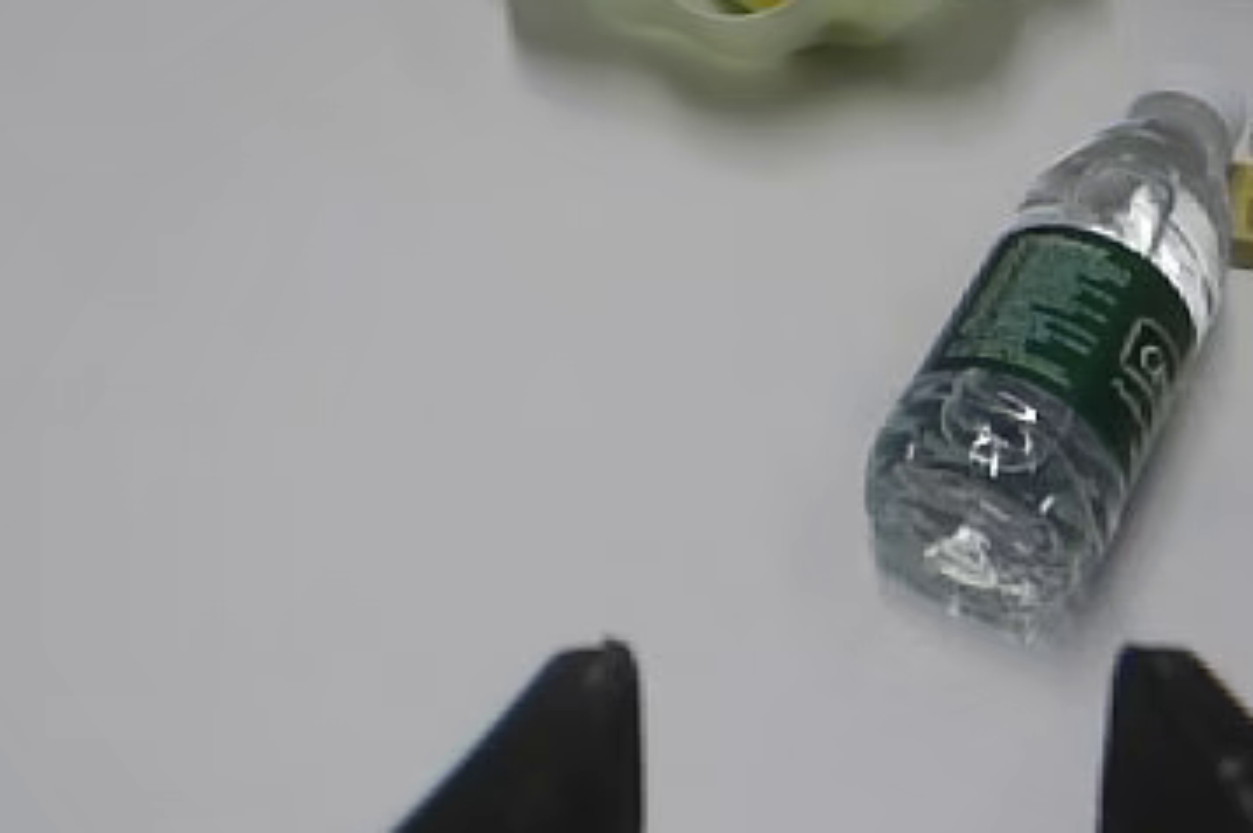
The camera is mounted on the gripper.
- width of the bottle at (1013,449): 0.054 meters
